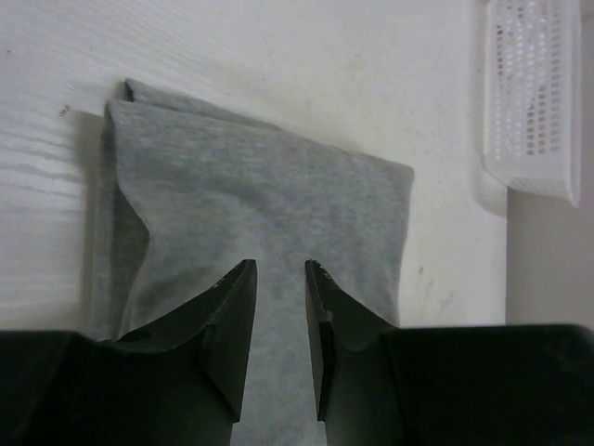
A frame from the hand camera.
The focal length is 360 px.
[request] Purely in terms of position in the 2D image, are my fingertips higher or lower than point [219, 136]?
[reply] Lower.
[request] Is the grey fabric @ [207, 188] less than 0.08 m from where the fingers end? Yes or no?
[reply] Yes.
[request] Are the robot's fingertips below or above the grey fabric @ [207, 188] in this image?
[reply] Below.
